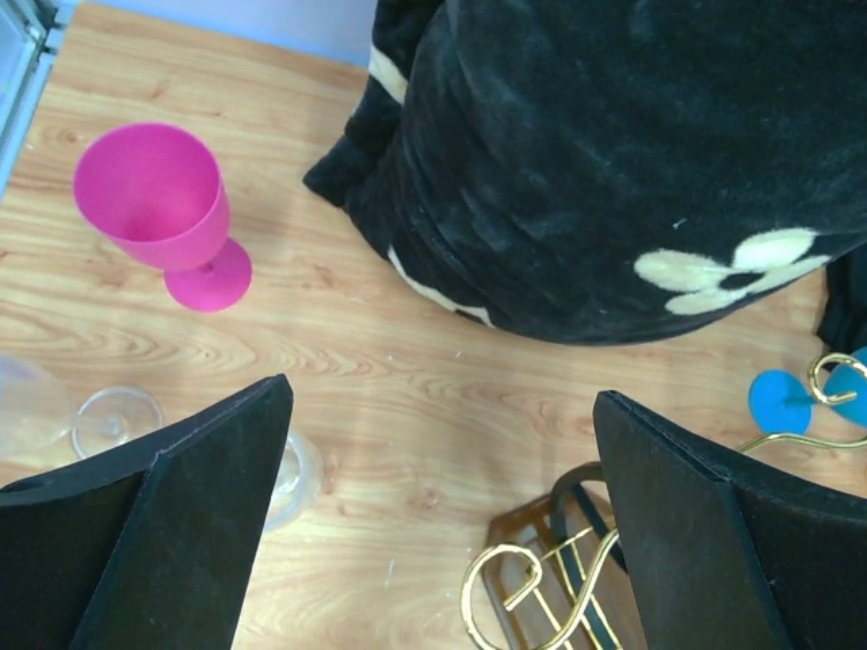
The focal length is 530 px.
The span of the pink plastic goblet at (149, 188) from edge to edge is 8 centimeters.
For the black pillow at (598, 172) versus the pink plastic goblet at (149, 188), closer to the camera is the black pillow.
